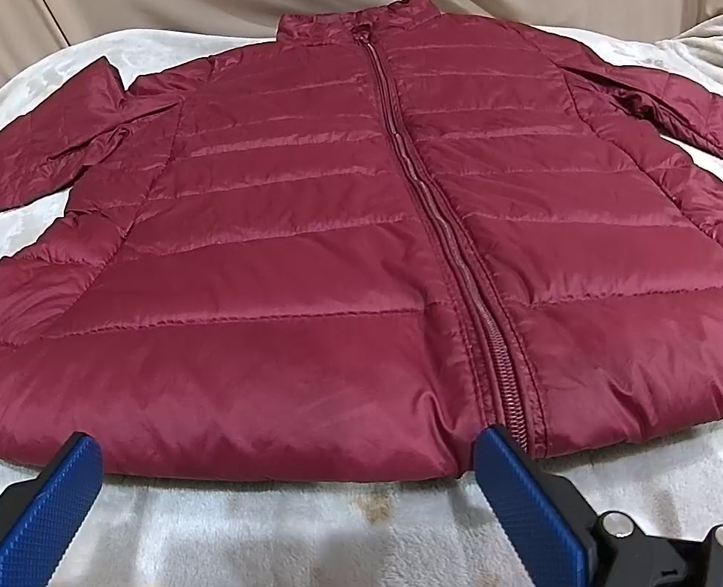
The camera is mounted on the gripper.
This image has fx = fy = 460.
Estimate the distance that separates the jacket seen at 361,290 and the point at 110,383. (Unit: cm) Tell me briefly.
I'd say 10.5cm.
Estimate how far from the lens the point at 617,275 is. (Unit: cm) Tell me briefly.
The point at 617,275 sits about 19.3cm away.
